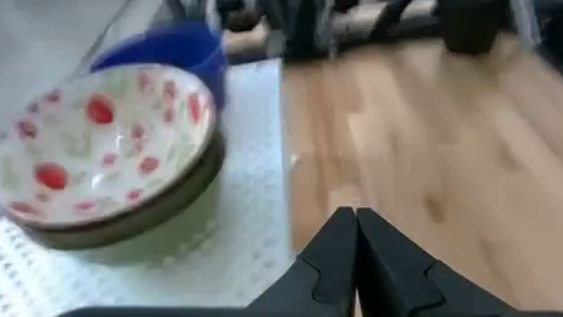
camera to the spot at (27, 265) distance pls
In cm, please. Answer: Approximately 29.3 cm.
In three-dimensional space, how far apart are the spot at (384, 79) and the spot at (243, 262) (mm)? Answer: Approximately 493 mm.
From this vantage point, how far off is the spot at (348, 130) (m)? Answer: Approximately 0.569 m.
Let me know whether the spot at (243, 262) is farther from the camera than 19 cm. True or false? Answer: True.
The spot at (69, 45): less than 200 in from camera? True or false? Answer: True.
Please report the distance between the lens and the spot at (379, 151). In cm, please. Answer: Approximately 51.8 cm.
